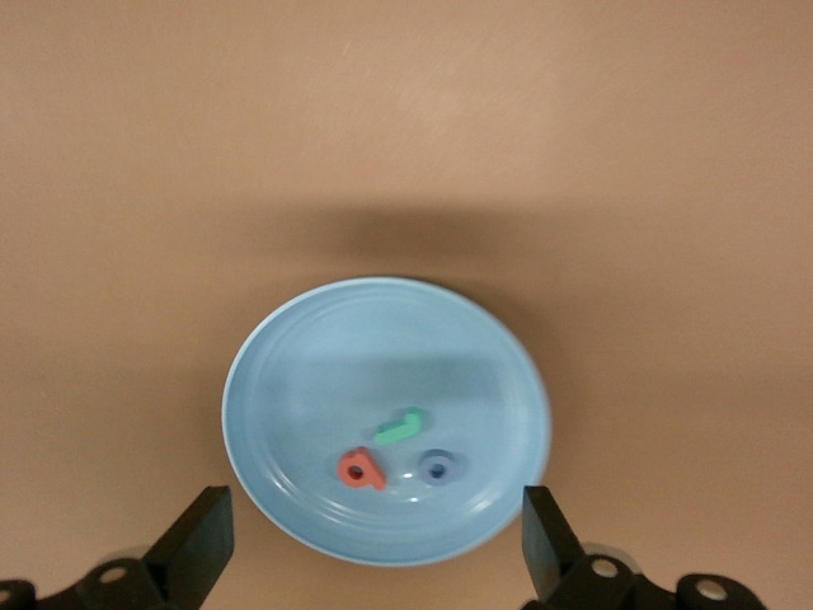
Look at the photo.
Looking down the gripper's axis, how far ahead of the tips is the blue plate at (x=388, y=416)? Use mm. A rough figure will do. Roughly 151 millimeters
